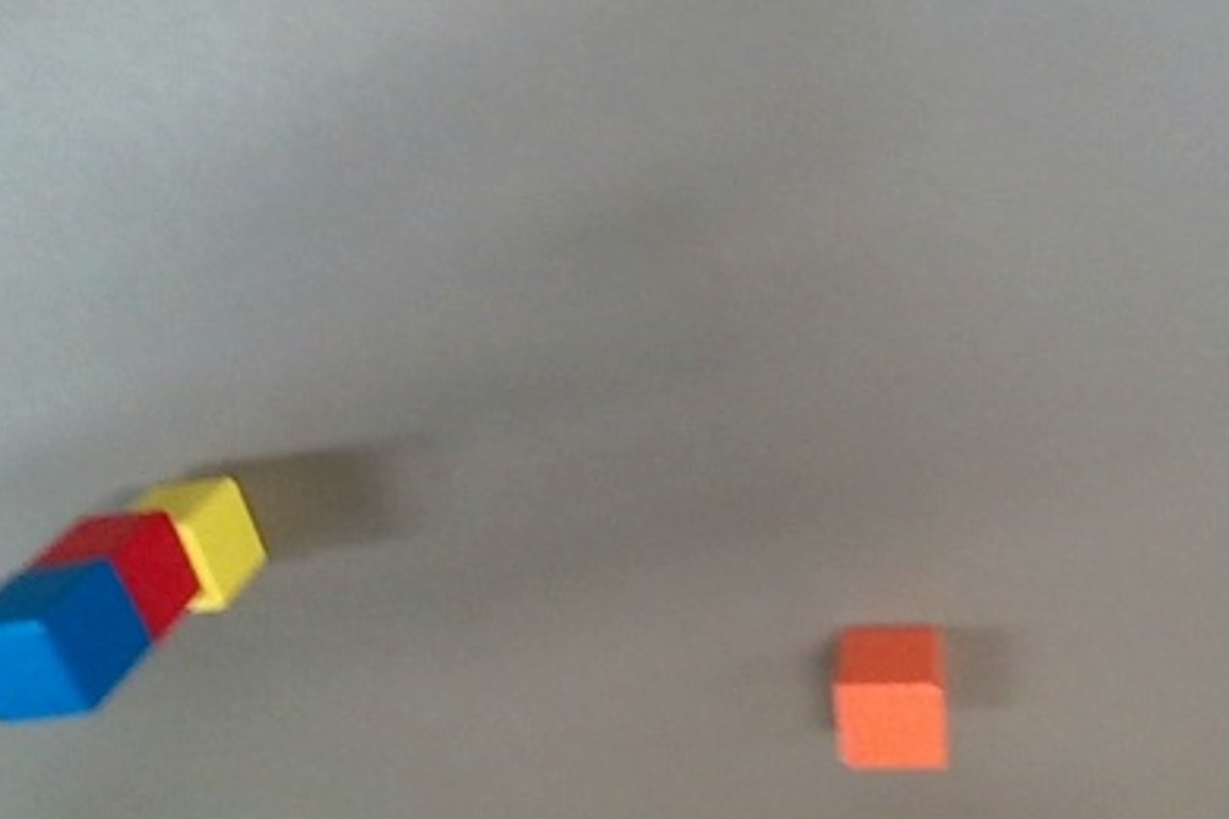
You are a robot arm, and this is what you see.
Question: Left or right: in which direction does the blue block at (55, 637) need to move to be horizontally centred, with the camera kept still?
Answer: Right

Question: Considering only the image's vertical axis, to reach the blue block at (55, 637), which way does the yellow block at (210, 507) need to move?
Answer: Down

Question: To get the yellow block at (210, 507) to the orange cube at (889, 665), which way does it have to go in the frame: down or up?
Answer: Down

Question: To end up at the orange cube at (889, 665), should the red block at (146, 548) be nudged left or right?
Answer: Right

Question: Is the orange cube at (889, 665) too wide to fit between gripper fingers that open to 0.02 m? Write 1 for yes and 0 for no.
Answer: 1

